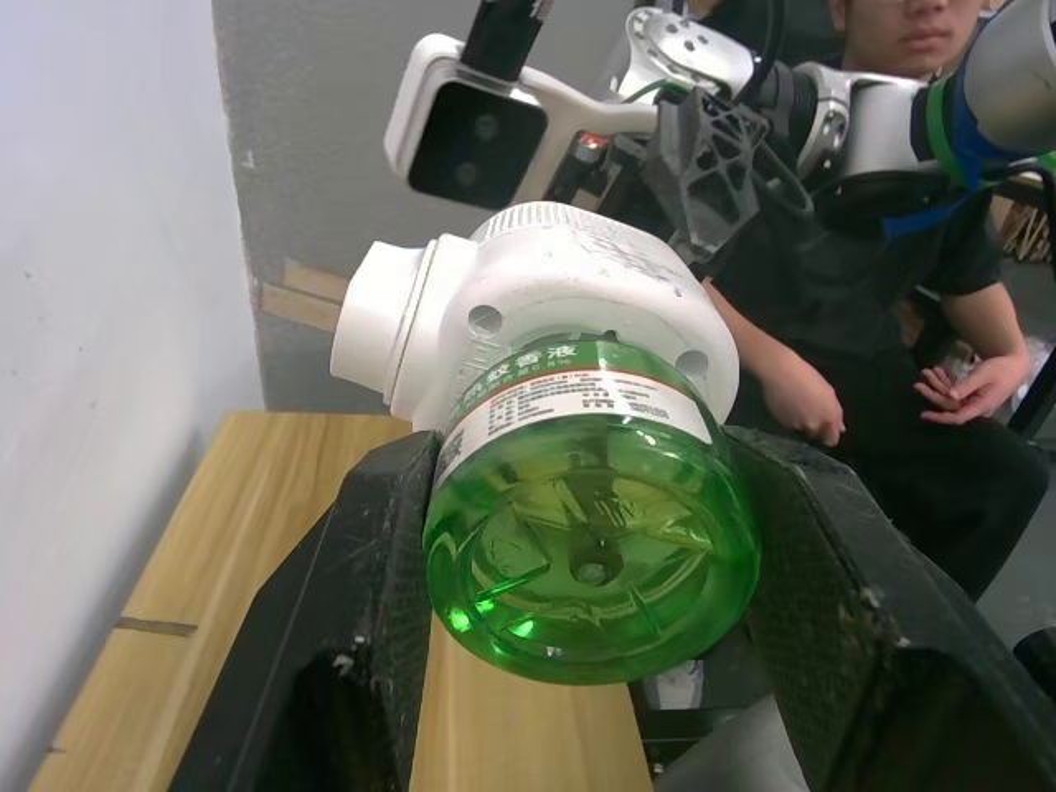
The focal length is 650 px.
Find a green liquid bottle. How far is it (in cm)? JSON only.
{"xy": [591, 543], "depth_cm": 8.1}
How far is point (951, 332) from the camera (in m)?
0.95
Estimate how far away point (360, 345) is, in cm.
11.3
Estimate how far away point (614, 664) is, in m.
0.09
